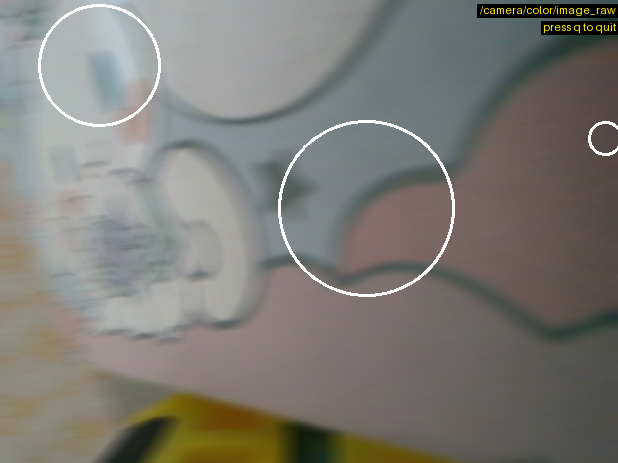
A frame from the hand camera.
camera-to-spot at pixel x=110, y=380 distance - 0.47 m
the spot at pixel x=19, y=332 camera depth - 0.55 m
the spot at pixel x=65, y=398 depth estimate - 0.55 m
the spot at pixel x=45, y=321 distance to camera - 0.57 m
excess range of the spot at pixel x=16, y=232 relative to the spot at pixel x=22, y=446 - 0.08 m
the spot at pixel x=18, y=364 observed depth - 0.54 m
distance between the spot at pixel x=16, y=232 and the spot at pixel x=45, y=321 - 0.15 m
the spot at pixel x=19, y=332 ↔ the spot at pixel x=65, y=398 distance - 0.12 m
